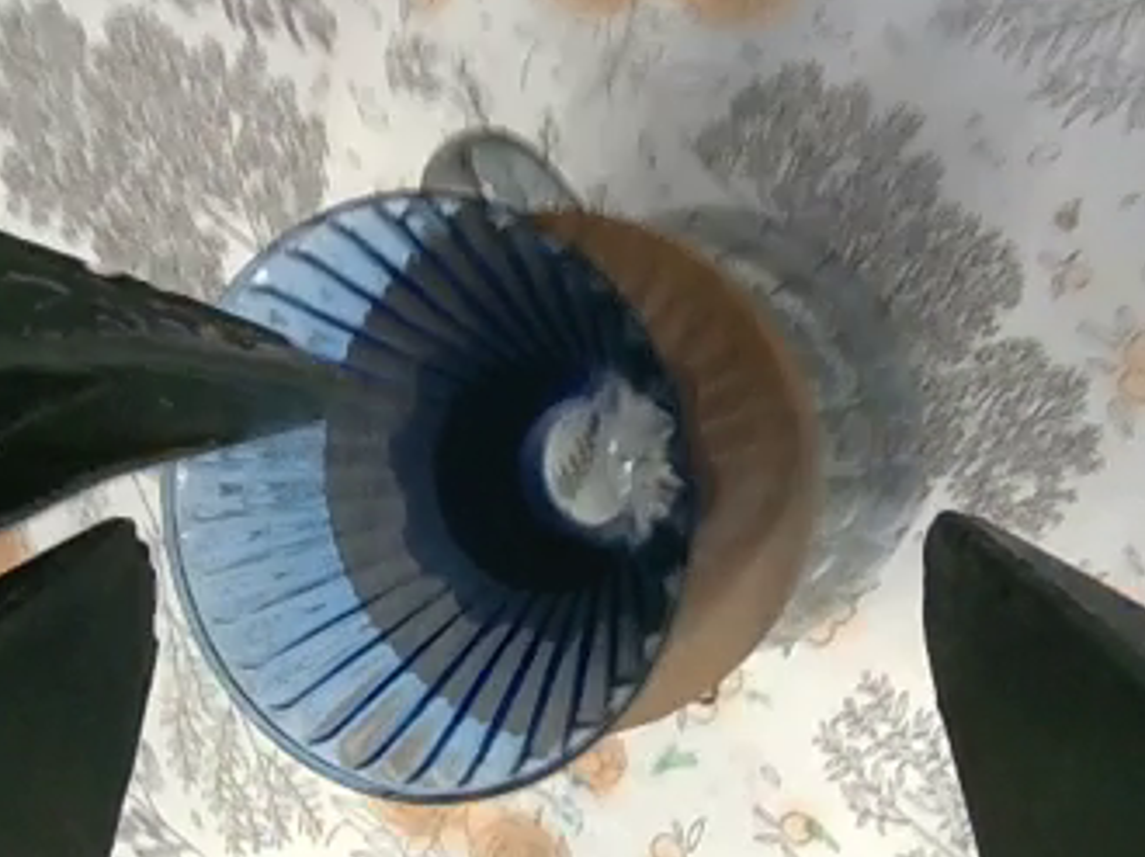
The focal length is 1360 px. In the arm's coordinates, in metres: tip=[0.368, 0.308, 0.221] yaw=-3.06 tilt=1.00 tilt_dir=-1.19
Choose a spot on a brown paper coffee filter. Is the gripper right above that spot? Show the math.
Brown paper coffee filter: pixel (754, 435)
Spot straight below the gripper: (777, 519)
Error right in the image ~ -0.004 m
Error up in the image ~ 0.014 m
Image right, in the arm's axes = (cos(yaw), sin(yaw)) = (cos(-3.06), sin(-3.06)) = (-0.997, -0.082)
Image up, in the arm's axes = (-sin(yaw), cos(yaw)) = (0.082, -0.997)
Move = error right * image right + error up * image up = -0.004 * (-0.997, -0.082) + 0.014 * (0.082, -0.997) = (0.005, -0.014) m
New position = tip + move = (0.368, 0.308) + (0.005, -0.014) = (0.373, 0.294) m
Length of the move = sqrt(0.005**2 + (-0.014)**2) = 0.015 m
Lined up (within 0.02 m)? 0.015 < 0.02, so yes
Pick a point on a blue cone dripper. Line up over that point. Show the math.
Blue cone dripper: pixel (431, 581)
Spot straight below the gripper: (777, 519)
Error right in the image ~ -0.065 m
Error up in the image ~ -0.012 m
Image right, in the arm's axes = (cos(yaw), sin(yaw)) = (cos(-3.06), sin(-3.06)) = (-0.997, -0.082)
Image up, in the arm's axes = (-sin(yaw), cos(yaw)) = (0.082, -0.997)
Move = error right * image right + error up * image up = -0.065 * (-0.997, -0.082) + (-0.012) * (0.082, -0.997) = (0.064, 0.017) m
New position = tip + move = (0.368, 0.308) + (0.064, 0.017) = (0.432, 0.325) m
Length of the move = sqrt(0.064**2 + 0.017**2) = 0.066 m
Lined up to begin with (within 0.02 m)? 0.066 >= 0.02, so no
